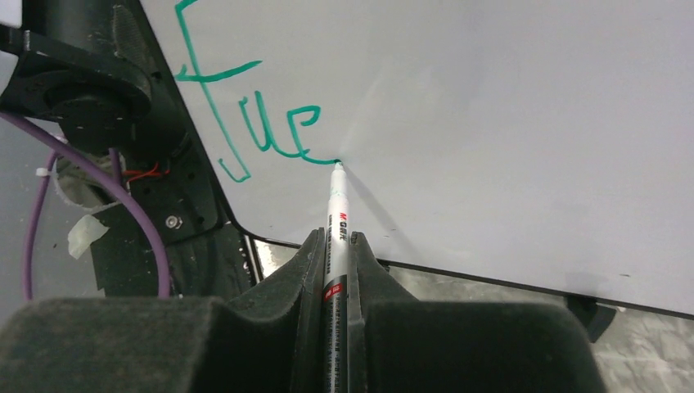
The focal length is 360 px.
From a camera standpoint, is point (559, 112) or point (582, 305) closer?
point (559, 112)

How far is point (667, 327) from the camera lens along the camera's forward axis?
0.260m

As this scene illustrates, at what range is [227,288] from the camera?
0.947 ft

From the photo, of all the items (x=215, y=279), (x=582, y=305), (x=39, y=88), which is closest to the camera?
(x=39, y=88)

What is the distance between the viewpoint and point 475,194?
190mm

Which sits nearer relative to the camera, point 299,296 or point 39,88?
point 299,296

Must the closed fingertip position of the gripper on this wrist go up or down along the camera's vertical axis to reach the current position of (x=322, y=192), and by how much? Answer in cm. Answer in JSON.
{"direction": "up", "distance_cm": 2.0}

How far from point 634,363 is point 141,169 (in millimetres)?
414

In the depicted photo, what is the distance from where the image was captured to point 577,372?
3.1 cm

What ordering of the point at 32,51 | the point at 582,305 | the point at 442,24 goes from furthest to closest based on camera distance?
the point at 582,305, the point at 32,51, the point at 442,24

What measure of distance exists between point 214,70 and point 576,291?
266 mm

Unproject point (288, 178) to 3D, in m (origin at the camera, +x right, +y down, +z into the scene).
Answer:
(-0.038, -0.010, 0.209)

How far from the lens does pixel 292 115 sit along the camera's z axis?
6.74 inches

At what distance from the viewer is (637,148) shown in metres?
0.149

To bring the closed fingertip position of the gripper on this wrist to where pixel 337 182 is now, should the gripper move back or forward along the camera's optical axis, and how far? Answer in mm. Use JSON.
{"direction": "forward", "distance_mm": 23}

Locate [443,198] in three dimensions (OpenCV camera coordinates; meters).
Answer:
(0.050, 0.002, 0.197)

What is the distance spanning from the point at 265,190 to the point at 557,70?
0.545 feet

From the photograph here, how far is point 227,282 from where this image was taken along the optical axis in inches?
11.41

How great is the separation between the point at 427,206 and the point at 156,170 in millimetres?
235

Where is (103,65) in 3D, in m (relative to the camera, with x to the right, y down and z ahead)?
(-0.135, -0.070, 0.189)

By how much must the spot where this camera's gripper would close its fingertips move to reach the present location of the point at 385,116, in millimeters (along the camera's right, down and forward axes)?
(20, -54, 12)

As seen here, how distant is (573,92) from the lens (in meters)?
0.135

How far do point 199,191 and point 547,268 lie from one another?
0.271m

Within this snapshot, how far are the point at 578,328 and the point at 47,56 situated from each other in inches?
9.05

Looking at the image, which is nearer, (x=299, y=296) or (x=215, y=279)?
(x=299, y=296)

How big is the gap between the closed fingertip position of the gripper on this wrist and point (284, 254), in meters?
0.156

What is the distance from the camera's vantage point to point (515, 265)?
0.235 metres
